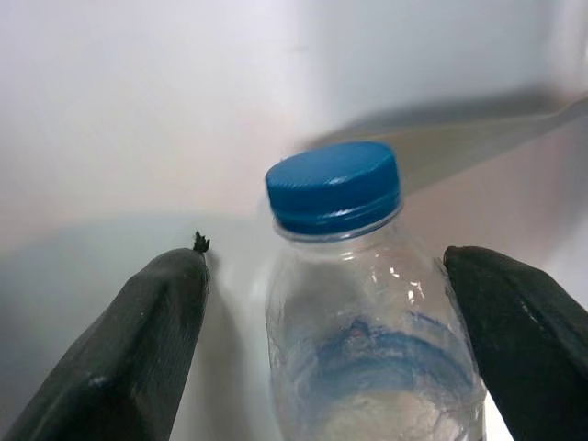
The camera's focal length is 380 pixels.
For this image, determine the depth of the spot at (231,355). 0.111 metres
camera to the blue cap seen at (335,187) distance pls 0.070 metres
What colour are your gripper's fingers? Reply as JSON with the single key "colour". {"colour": "black"}
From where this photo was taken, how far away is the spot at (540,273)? 0.076 metres
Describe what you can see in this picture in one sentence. A clear plastic bottle with a blue cap stands between two dark gripper fingers, against a blurry, pale background.
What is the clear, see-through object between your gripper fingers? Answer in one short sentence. It is a plastic bottle.
